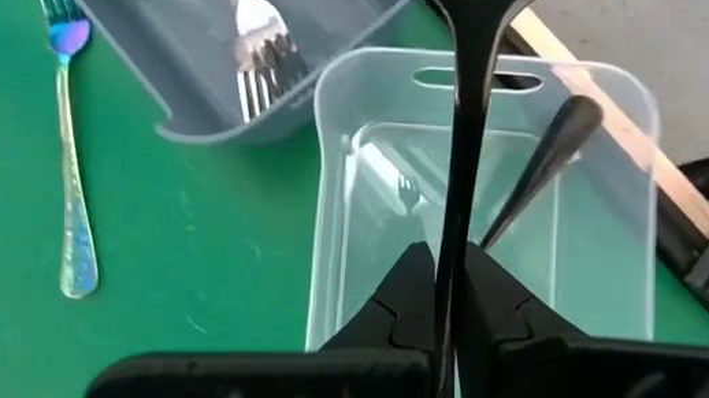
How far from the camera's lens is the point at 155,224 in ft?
0.867

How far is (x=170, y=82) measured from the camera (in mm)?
244

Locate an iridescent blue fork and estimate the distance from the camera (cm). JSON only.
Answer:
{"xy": [69, 145], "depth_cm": 27.3}

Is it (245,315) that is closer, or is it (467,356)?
(467,356)

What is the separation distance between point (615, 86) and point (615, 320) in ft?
0.401

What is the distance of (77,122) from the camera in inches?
10.81

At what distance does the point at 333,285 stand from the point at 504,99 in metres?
0.135

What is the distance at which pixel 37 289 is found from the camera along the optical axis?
26.6 cm

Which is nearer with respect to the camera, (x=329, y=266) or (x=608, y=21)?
(x=329, y=266)

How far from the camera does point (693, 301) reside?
23.0 cm

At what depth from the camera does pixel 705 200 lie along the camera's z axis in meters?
0.253

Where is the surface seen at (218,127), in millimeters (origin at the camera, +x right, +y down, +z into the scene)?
(-77, -41, 258)

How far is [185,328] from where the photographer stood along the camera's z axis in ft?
0.841

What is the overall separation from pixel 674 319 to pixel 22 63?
40.9cm

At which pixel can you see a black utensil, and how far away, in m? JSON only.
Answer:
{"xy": [471, 104], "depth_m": 0.073}

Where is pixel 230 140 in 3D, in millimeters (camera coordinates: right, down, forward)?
(-51, -25, 188)

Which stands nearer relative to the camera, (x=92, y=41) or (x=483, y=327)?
(x=483, y=327)

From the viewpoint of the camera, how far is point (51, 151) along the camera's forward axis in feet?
0.899

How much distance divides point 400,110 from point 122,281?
18.5 centimetres
